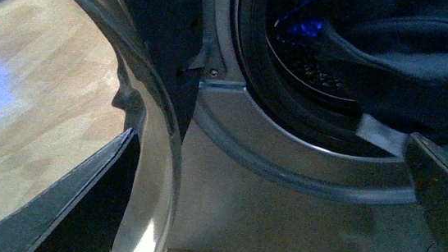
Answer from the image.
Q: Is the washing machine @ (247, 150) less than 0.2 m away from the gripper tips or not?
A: No.
